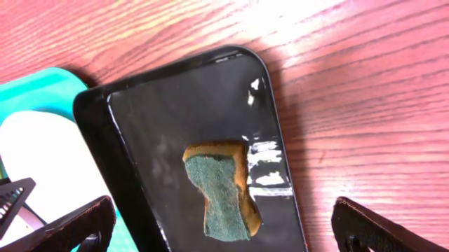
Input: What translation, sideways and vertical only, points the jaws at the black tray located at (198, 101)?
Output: Left: 2.2 cm, then up: 0.4 cm
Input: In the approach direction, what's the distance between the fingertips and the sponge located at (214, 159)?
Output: 9.1 cm
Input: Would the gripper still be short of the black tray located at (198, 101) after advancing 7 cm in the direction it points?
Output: Yes
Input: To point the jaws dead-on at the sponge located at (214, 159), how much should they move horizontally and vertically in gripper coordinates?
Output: Left: 0.7 cm, then down: 3.5 cm
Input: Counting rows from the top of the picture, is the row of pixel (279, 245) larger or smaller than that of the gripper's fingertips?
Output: Larger
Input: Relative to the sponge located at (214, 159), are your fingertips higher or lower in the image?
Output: Lower
